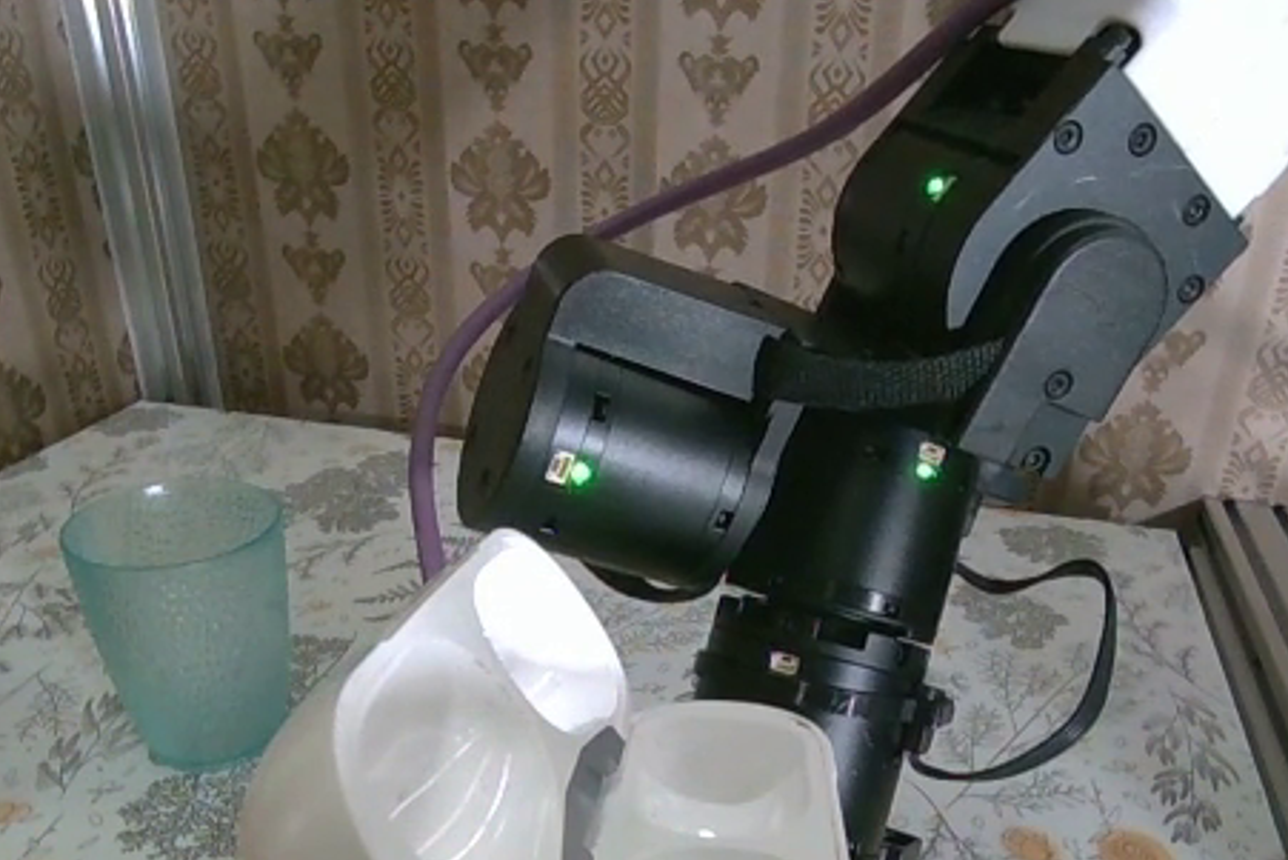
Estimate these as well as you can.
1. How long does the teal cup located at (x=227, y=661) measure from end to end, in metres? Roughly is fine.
Somewhere around 0.11 m.
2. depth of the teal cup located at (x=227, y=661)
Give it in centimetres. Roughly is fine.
Close to 41 cm.
